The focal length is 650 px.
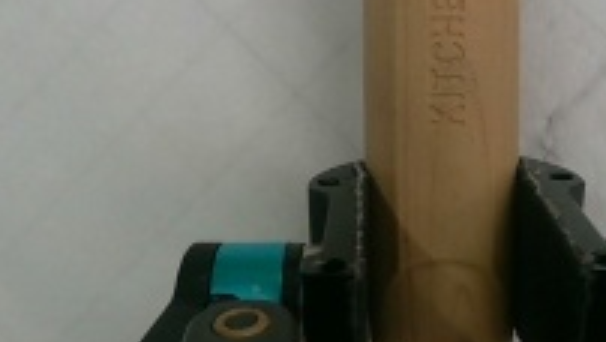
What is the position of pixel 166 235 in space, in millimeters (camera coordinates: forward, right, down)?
(121, -24, 12)

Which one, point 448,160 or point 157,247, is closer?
point 448,160

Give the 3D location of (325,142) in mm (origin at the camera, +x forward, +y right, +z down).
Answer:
(119, 4, -5)

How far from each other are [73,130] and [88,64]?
13mm

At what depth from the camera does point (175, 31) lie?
12.8 centimetres

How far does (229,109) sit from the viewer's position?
123 millimetres

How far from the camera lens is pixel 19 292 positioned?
124 millimetres

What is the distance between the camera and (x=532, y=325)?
85mm

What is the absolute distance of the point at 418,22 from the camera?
9.3 cm

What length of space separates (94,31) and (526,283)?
0.305ft

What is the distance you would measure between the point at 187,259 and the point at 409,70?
0.132ft

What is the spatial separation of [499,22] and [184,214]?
0.211ft

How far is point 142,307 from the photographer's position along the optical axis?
0.392 feet

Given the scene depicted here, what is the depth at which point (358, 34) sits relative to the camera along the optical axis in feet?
0.40

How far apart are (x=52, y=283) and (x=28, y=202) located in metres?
0.02

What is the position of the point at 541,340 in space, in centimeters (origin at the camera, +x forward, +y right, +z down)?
(8.2, 3.1, 2.2)

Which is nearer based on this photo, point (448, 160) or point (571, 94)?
point (448, 160)

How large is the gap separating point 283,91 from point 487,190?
46mm

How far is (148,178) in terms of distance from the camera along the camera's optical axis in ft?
0.41

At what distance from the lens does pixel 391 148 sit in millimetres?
94
